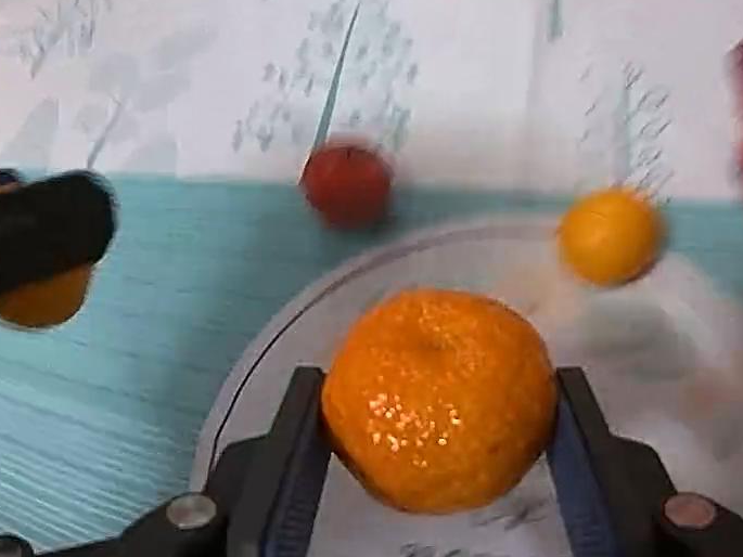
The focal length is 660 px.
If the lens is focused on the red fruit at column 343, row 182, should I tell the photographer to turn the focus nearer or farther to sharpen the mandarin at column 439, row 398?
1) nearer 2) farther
1)

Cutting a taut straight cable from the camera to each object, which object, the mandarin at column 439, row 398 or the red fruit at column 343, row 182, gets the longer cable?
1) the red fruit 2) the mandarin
1)

